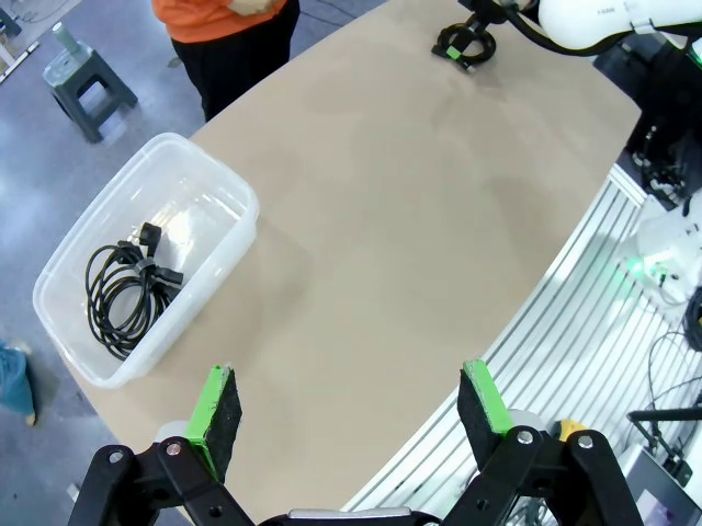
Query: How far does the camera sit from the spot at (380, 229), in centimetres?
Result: Approximately 59.7 centimetres.
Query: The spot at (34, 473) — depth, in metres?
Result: Approximately 1.211 metres.
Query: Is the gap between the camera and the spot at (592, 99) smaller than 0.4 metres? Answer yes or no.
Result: no
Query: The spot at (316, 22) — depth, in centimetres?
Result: Maybe 184.7 centimetres.
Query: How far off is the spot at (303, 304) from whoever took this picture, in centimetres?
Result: The spot at (303, 304) sits about 56.3 centimetres away.
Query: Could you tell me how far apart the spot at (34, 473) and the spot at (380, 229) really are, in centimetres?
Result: Looks like 187.9 centimetres.
